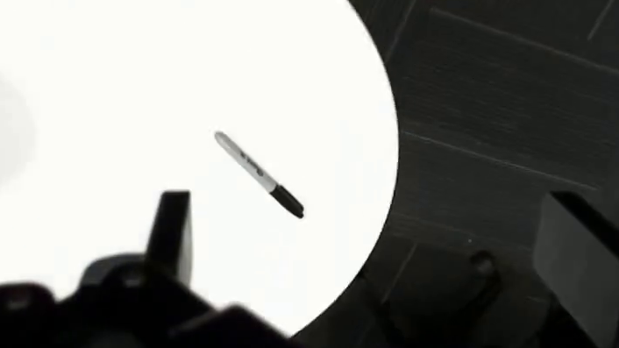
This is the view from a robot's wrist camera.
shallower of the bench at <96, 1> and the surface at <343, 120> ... The bench at <96, 1>
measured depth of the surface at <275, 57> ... 611 mm
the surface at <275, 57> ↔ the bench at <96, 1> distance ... 173 mm
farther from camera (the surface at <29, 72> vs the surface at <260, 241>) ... The surface at <260, 241>
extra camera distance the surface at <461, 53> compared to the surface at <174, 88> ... 800 mm
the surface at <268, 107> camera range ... 639 mm
